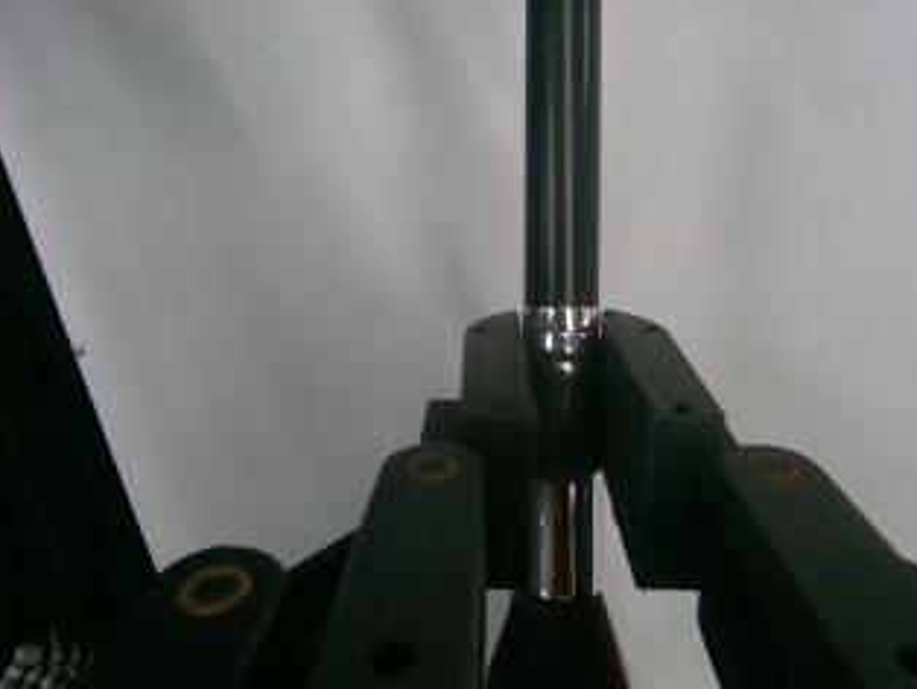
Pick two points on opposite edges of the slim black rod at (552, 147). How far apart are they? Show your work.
Actual size: about 1.0 cm
Endpoints: (527, 147), (597, 147)
Size in the image = 597 - 527 = 70 px
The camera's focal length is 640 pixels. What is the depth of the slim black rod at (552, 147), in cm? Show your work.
Depth = focal length * actual size / size in the image = 640 * 1.0 / 70 = 9.1 cm
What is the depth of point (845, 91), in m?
0.173
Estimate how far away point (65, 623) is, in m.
0.196
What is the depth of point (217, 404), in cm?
17.8
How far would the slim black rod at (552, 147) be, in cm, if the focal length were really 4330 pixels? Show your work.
Depth = focal length * actual size / size in the image = 4330 * 1.0 / 70 = 61.9 cm
